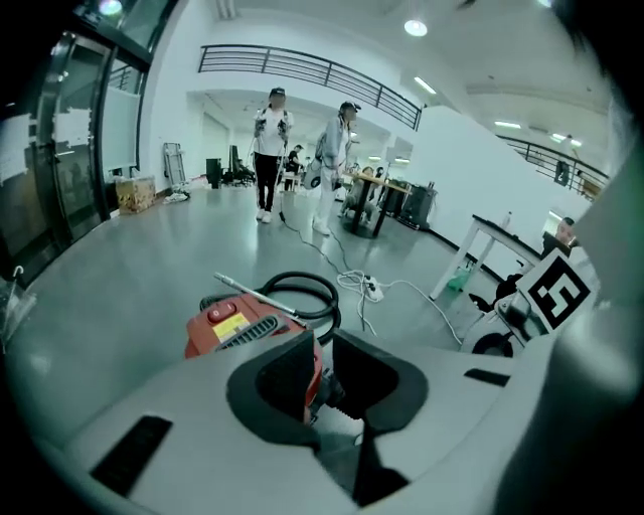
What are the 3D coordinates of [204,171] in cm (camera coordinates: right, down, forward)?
(-380.7, -276.6, 386.0)

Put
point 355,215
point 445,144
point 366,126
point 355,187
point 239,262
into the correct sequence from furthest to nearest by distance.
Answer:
point 366,126 > point 445,144 > point 355,187 > point 355,215 > point 239,262

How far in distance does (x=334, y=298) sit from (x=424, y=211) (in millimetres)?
3597

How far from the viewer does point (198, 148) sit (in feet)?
10.080

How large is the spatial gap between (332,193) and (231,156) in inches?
275.77

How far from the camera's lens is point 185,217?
153.4cm

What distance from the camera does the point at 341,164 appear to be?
64.10 inches

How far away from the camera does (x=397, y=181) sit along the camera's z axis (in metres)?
3.714

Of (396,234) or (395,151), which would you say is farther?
(395,151)

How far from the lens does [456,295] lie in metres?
1.301

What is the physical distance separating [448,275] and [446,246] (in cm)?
258.4

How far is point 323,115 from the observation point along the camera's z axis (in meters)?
3.335

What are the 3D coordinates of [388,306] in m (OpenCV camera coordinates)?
(0.476, 0.356, 0.999)

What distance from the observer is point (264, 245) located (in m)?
1.353

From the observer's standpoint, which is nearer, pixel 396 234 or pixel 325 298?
pixel 325 298

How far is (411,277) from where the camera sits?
55.43 inches

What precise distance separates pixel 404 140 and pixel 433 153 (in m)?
1.010

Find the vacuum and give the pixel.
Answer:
(243, 327)
